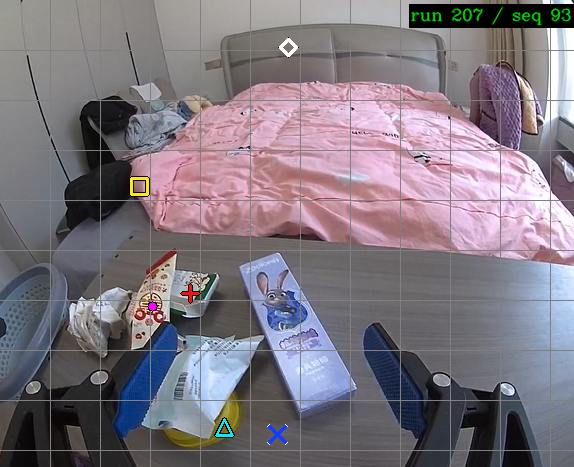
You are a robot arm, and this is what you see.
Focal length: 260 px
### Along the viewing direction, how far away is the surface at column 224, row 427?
14.6 centimetres

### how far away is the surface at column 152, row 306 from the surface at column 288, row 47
219.2 centimetres

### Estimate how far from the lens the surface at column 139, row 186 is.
64.8 centimetres

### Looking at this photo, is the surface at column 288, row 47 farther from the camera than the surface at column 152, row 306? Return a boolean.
true

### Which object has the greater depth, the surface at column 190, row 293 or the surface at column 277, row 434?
the surface at column 190, row 293

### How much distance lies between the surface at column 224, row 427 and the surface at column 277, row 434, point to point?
3.9 centimetres

